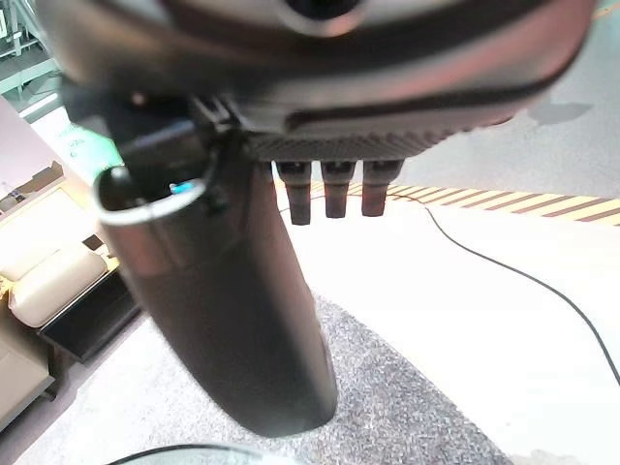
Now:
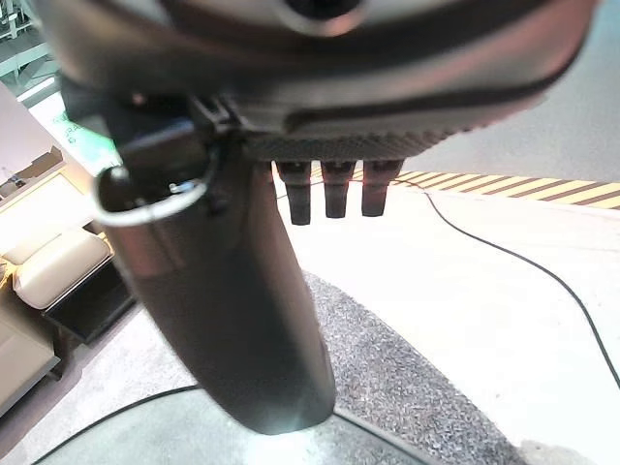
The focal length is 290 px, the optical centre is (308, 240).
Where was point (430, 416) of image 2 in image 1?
[438, 446]
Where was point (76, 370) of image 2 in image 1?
[70, 390]
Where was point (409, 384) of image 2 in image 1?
[415, 410]
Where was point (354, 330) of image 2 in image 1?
[356, 352]
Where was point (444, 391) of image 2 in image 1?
[452, 419]
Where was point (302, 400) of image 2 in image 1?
on the gripper
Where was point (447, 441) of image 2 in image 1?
out of view
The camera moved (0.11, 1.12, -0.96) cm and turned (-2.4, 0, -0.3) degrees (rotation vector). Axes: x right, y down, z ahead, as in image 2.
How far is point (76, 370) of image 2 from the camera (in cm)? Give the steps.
In image 1: (70, 390)
Lens distortion: small
With the camera's turn undone = (70, 390) rotated by (2.4, 0, 0.3) degrees = (74, 374)
Parallax in y = 374 - 370 = 4 px, too small to triangulate
Depth by eye ≈ 101.0 cm
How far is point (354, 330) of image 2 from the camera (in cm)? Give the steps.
In image 1: (356, 352)
Lens distortion: small
With the camera's turn undone = (356, 352) rotated by (2.4, 0, 0.3) degrees = (355, 338)
Parallax in y = 338 - 330 = 8 px, too small to triangulate
Depth by eye ≈ 52.1 cm
